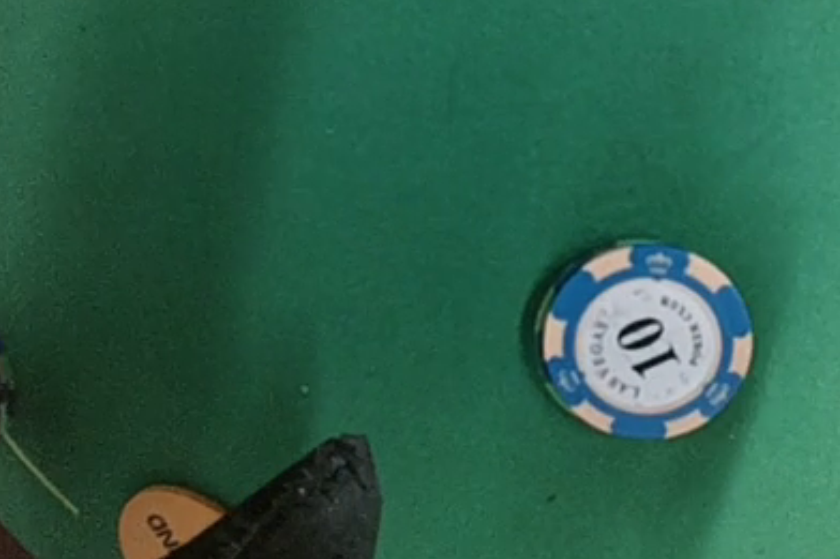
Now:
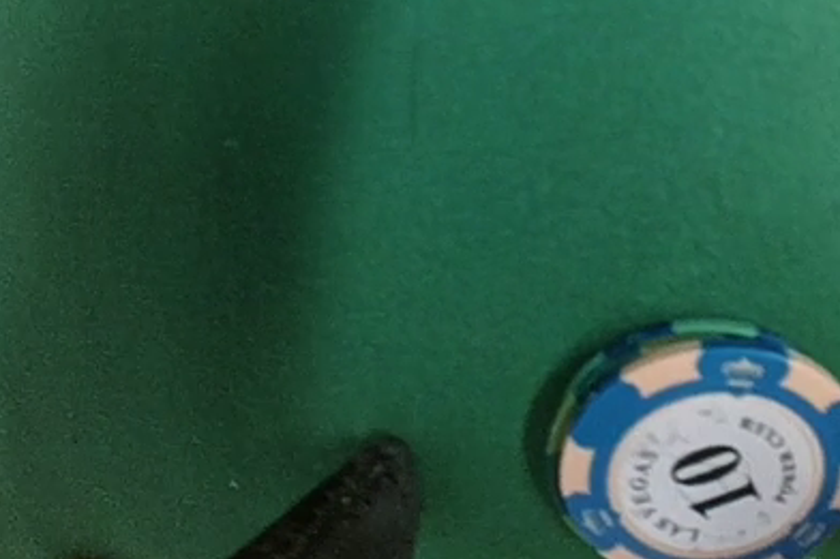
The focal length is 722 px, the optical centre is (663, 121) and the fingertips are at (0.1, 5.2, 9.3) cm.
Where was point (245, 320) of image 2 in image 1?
[329, 255]
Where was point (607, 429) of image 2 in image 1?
[574, 305]
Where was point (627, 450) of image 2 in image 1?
[587, 321]
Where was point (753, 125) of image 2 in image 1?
[661, 111]
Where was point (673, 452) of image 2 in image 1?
[618, 323]
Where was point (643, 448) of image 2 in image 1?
[598, 320]
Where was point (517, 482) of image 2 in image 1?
[514, 363]
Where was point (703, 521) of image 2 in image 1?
[642, 380]
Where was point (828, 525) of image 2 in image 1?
[729, 386]
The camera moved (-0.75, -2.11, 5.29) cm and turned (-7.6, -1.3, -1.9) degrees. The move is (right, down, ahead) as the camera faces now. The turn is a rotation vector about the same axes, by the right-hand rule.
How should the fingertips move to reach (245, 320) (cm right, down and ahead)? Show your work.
Same point in image 1: (329, 255)
Lens distortion: large, but it has little effect on this depth
Without the rotation = (329, 255) rotated by (7.6, 1.3, 1.9) degrees = (351, 146)
Parallax in y = 146 − 320 = -174 px
Pixels from centre = 146 − 121 = 25 px
Depth = (focal length × move down − pixels from centre × move ahead) / parallax = (722 × (-2.11) − 25 × 5.29) / (-174) = (-1523.42 − 132.25) / (-174) = -1655.67 / (-174) = 9.5 cm
Right of the camera ≈ -6.4 cm
Down from the camera ≈ 3.0 cm
From the fingertips = (right, down, depth) − fingertips = (-6.4, 3.0, 9.5) − (0.1, 5.2, 9.3) = (-6.5, -2.2, 0.2) cm
If I closed now, would that point be between the fingertips? no
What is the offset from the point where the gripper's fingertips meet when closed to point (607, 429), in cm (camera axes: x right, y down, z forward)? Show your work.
Same point in image 1: (574, 305)
Lens distortion: large, but it has little effect on this depth
Without the rotation = (574, 305) rotated by (7.6, 1.3, 1.9) degrees = (588, 203)
Parallax in y = 203 − 429 = -226 px
Pixels from centre = 203 − 121 = 82 px
Depth = (focal length × move down − pixels from centre × move ahead) / parallax = (722 × (-2.11) − 82 × 5.29) / (-226) = (-1523.42 − 433.78) / (-226) = -1957.2 / (-226) = 8.7 cm
Right of the camera ≈ -0.7 cm
Down from the camera ≈ 3.9 cm
From the fingertips = (right, down, depth) − fingertips = (-0.7, 3.9, 8.7) − (0.1, 5.2, 9.3) = (-0.8, -1.3, -0.6) cm
If I closed now, would that point be between the fingertips? maybe
